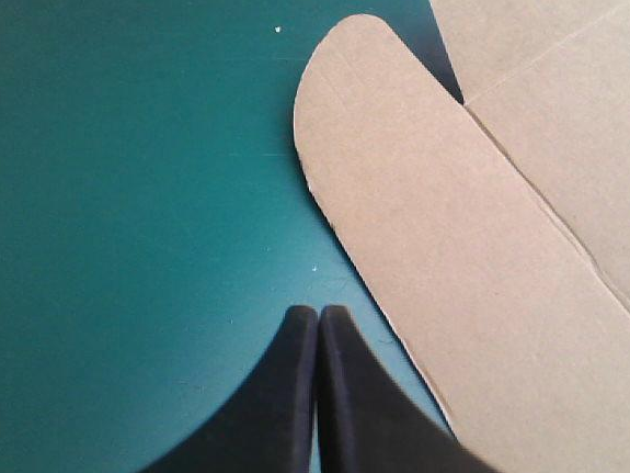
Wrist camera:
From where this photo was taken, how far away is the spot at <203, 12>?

approx. 373 mm

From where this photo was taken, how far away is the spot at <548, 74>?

approx. 286 mm

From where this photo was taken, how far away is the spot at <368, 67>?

approx. 320 mm

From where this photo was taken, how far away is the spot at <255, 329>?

approx. 268 mm

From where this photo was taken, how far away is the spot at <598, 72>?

approx. 276 mm

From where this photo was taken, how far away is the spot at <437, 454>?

approx. 69 mm

